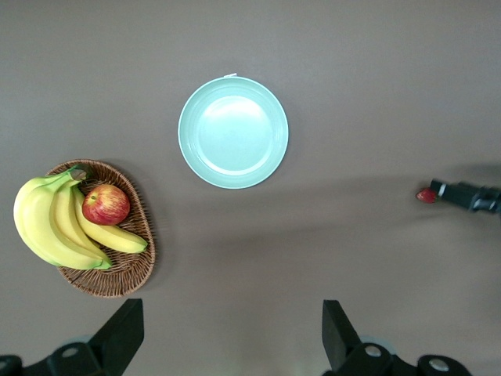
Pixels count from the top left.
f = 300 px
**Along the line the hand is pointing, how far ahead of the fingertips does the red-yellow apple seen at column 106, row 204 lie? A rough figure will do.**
0.37 m.

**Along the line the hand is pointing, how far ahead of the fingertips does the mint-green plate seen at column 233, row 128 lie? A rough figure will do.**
0.41 m.

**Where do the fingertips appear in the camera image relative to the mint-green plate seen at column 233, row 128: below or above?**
Below.

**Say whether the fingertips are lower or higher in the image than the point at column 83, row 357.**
Higher.

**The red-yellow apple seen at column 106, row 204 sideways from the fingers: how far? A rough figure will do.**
0.25 m left.

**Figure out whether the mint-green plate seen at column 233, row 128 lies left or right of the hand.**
Left.

